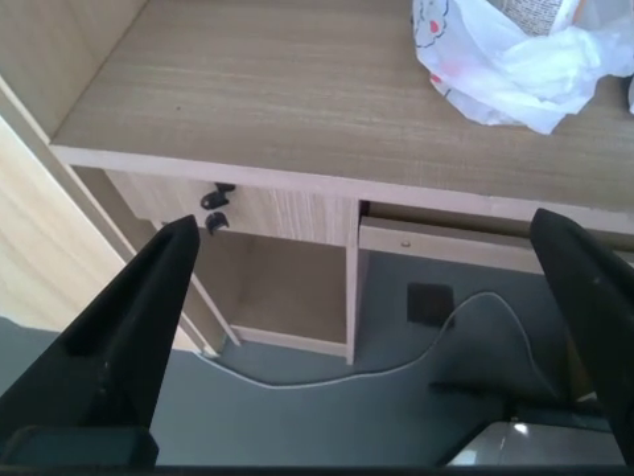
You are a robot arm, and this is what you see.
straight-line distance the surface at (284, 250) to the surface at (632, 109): 68.9 cm
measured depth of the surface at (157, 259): 10.8 cm
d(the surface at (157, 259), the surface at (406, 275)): 97.9 cm
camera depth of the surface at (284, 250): 96.9 cm
